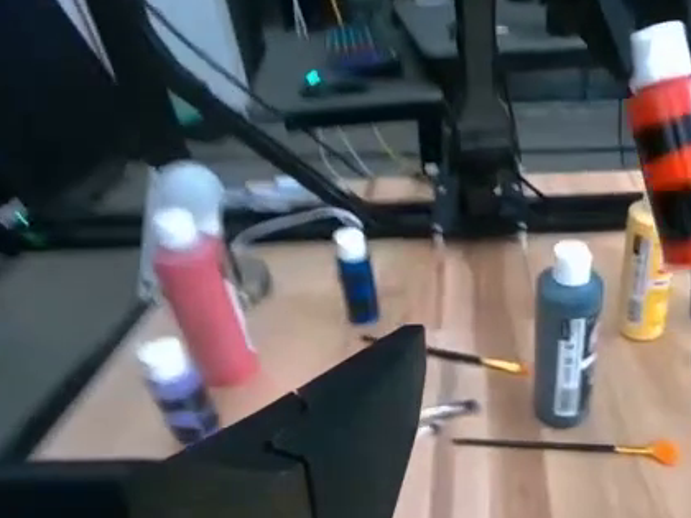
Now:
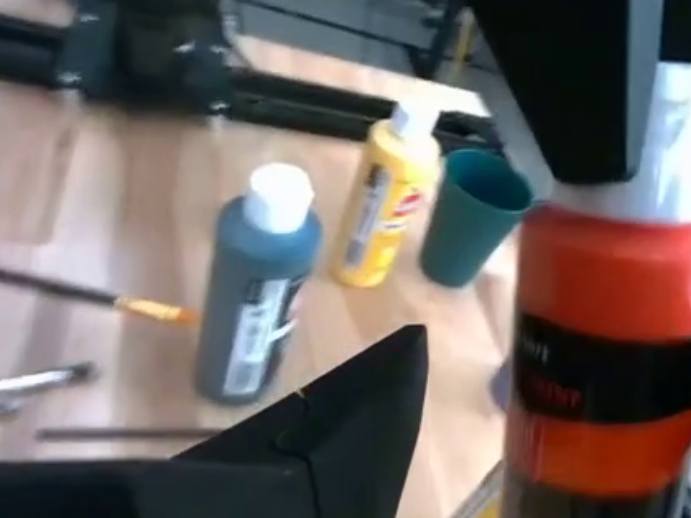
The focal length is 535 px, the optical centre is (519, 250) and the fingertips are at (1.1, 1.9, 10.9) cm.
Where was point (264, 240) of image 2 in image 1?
[566, 291]
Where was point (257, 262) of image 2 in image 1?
[564, 307]
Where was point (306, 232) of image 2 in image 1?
[593, 283]
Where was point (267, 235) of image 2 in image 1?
[568, 288]
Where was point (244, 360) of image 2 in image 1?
[565, 387]
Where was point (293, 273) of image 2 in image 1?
[588, 313]
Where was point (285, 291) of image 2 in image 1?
[585, 328]
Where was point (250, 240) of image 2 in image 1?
[558, 293]
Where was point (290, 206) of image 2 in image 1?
[579, 266]
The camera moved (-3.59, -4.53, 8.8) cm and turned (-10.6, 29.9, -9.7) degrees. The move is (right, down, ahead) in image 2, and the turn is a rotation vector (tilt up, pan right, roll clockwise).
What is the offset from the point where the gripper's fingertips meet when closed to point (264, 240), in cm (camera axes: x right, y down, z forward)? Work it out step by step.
Match in image 1: (566, 291)
Lens distortion: small
With the camera's turn undone = (566, 291) rotated by (10.6, -29.9, 9.7) degrees = (272, 171)
Shift in y = 171 − 240 = -69 px
Pixels from centre = 171 − 250 = -79 px
Depth = (focal length × move down − pixels from centre × move ahead) ÷ shift = (535 × (-4.53) − (-79) × 8.8) ÷ (-69) = (-2423.55 − (-695.2)) ÷ (-69) = -1728.35 ÷ (-69) = 25.0 cm
Right of the camera = (x − centre x) × depth ÷ focal length = (264 − 519) × 25.0 ÷ 535 = -11.9 cm
Down from the camera = (y − centre y) × depth ÷ focal length = (240 − 250) × 25.0 ÷ 535 = -0.5 cm
From the fingertips = (right, down, depth) − fingertips = (-11.9, -0.5, 25.0) − (1.1, 1.9, 10.9) = (-13.0, -2.4, 14.1) cm
Between the fingers? no
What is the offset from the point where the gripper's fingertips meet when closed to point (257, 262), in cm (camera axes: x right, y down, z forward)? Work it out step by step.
Match in image 1: (564, 307)
Lens distortion: small
With the camera's turn undone = (564, 307) rotated by (10.6, -29.9, 9.7) degrees = (267, 188)
Shift in y = 188 − 262 = -74 px
Pixels from centre = 188 − 250 = -62 px
Depth = (focal length × move down − pixels from centre × move ahead) ÷ shift = (535 × (-4.53) − (-62) × 8.8) ÷ (-74) = (-2423.55 − (-545.6)) ÷ (-74) = -1877.95 ÷ (-74) = 25.4 cm
Right of the camera = (x − centre x) × depth ÷ focal length = (257 − 519) × 25.4 ÷ 535 = -12.4 cm
Down from the camera = (y − centre y) × depth ÷ focal length = (262 − 250) × 25.4 ÷ 535 = 0.6 cm
From the fingertips = (right, down, depth) − fingertips = (-12.4, 0.6, 25.4) − (1.1, 1.9, 10.9) = (-13.5, -1.3, 14.5) cm
Between the fingers? no
